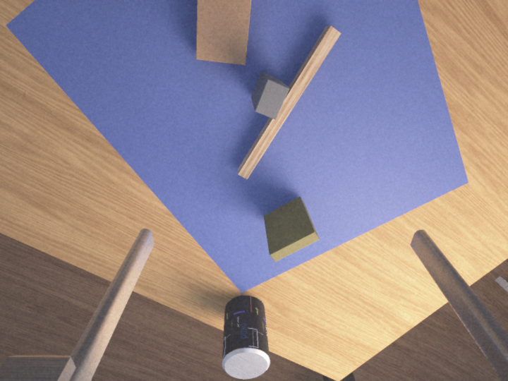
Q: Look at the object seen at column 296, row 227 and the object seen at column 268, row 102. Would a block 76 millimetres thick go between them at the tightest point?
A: Yes.
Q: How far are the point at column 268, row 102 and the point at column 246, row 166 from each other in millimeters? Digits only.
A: 118
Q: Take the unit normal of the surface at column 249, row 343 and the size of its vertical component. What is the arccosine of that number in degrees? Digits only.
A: 90
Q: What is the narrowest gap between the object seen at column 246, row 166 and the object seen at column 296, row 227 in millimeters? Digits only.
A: 75
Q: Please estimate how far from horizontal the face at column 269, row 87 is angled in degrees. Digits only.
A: 1
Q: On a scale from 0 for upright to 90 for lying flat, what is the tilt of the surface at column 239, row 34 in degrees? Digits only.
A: 90
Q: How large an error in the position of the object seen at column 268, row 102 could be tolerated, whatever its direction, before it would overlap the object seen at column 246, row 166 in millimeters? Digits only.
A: 11
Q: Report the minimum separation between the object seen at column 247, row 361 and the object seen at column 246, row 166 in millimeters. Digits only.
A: 236
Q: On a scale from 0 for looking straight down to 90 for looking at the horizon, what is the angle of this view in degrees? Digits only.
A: 27
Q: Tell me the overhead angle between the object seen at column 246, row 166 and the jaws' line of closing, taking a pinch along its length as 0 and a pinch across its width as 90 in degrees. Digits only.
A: 59
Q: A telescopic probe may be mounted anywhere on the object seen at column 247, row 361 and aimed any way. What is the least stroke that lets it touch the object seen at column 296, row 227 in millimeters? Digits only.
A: 155
